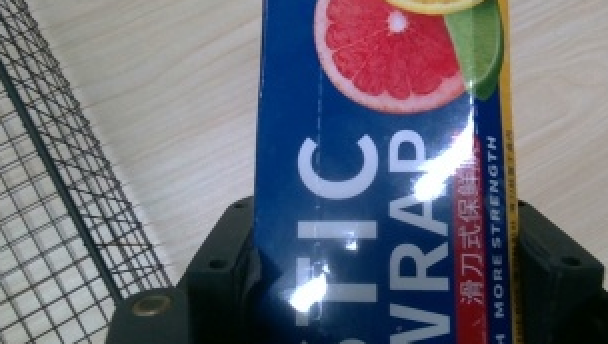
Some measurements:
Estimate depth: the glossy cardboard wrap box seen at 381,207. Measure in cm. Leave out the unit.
6.8
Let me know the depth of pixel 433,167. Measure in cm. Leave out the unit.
6.8
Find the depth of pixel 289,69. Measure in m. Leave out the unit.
0.074
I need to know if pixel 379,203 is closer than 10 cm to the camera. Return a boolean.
True
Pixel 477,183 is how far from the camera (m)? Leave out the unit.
0.067
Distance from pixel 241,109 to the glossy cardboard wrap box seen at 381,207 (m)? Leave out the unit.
0.198
